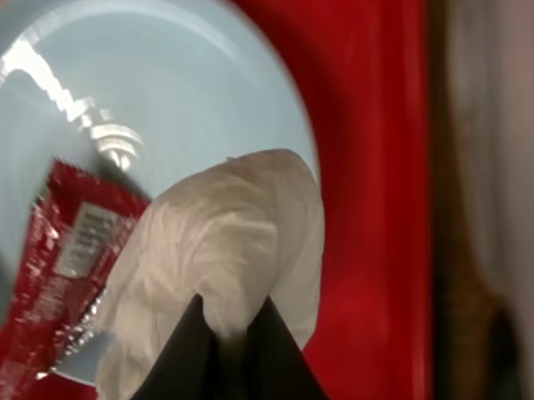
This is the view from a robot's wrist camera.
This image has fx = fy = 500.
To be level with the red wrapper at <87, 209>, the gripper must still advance 0.11 m.
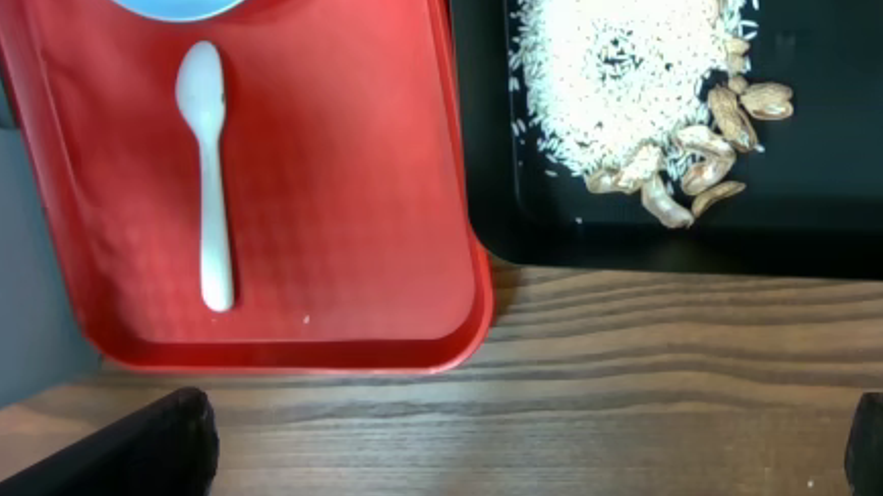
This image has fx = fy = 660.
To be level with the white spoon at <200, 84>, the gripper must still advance 0.28 m.
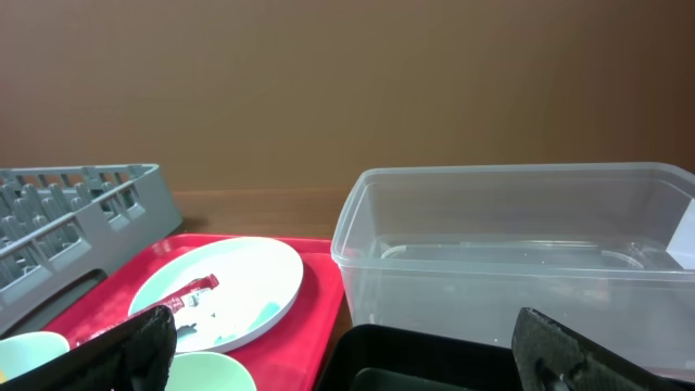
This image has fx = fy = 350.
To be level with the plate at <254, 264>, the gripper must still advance 0.29 m.
